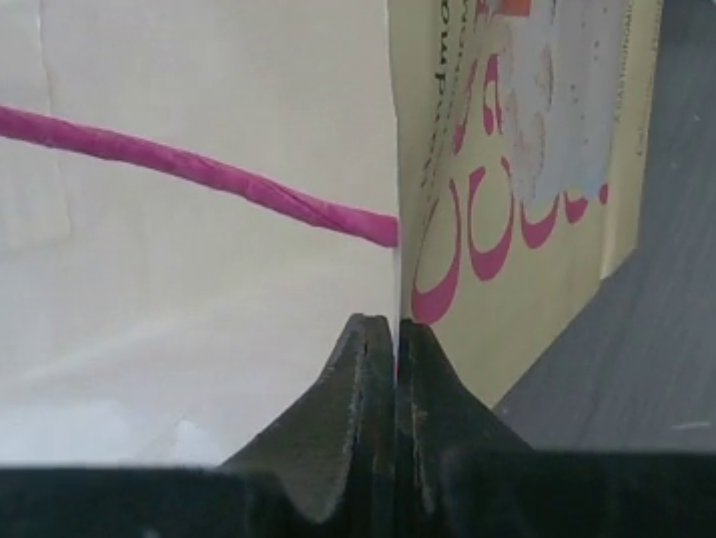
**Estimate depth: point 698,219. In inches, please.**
~19.6 in

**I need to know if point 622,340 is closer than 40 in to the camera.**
Yes

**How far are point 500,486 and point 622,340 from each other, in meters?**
~0.512 m

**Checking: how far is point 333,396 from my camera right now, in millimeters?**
~103 mm

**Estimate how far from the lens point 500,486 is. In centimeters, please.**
~3.4 cm

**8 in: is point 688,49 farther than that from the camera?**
Yes

